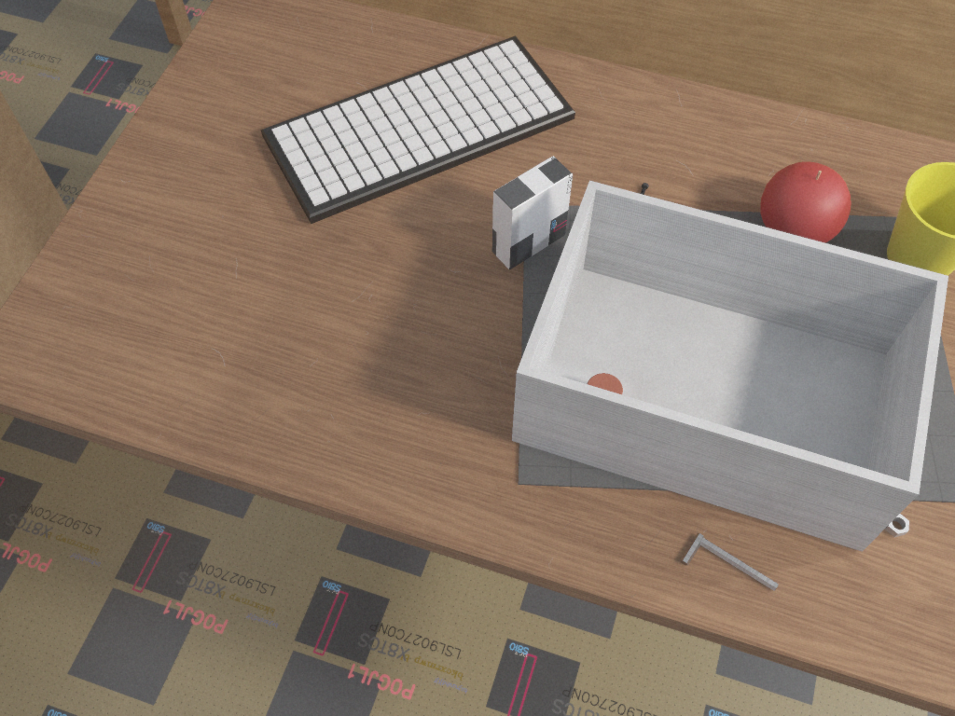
how far is the keyboard near (414, 128) from the nut near (902, 522) in real life
595 millimetres
how far is the hex key near (726, 557) from the box near (531, 212) in real life
343 millimetres
how far is the spot at (65, 700) from the spot at (622, 219) in real life
1093 millimetres
how far is the spot at (943, 112) from the spot at (346, 650) in real life
1093 millimetres
how far is the spot at (18, 681) from the spot at (554, 145) in real life
1090 millimetres
From the camera, how far is the box near (531, 212)?
891 millimetres
Along the camera's depth axis, how much farther is the spot at (943, 112) than the spot at (930, 358)?
488 millimetres
